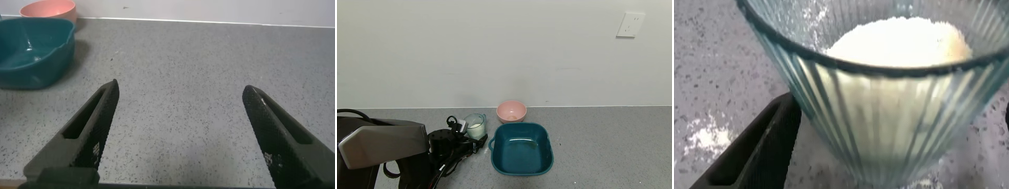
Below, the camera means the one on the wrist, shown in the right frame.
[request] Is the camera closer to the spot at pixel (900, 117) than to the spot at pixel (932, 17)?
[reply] Yep.
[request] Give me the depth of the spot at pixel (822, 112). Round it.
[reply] 8 centimeters.
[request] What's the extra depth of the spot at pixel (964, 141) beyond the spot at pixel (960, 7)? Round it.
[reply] 4 centimeters.
